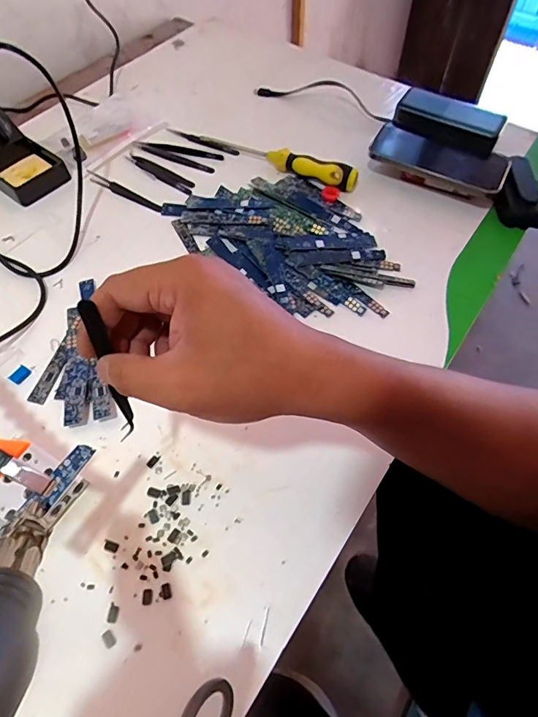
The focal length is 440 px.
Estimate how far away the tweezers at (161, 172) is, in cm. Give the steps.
Opposite edges: (128, 157), (192, 190)
Physical span across the view ≈ 9.0 cm
Span in the image = sqrt((192 - 128)^2 + (190 - 157)^2) = 72 px
Depth = focal length * physical span / span in the image = 440 * 9.0 / 72 = 55.0 cm
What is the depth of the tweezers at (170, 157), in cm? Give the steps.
Opposite edges: (135, 144), (214, 172)
Physical span across the view ≈ 10.9 cm
Span in the image = sqrt((214 - 135)^2 + (172 - 144)^2) = 84 px
Depth = focal length * physical span / span in the image = 440 * 10.9 / 84 = 57.1 cm
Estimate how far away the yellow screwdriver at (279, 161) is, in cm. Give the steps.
Opposite edges: (201, 136), (356, 186)
Physical span across the view ≈ 20.2 cm
Span in the image = sqrt((356 - 201)^2 + (186 - 136)^2) = 163 px
Depth = focal length * physical span / span in the image = 440 * 20.2 / 163 = 54.5 cm
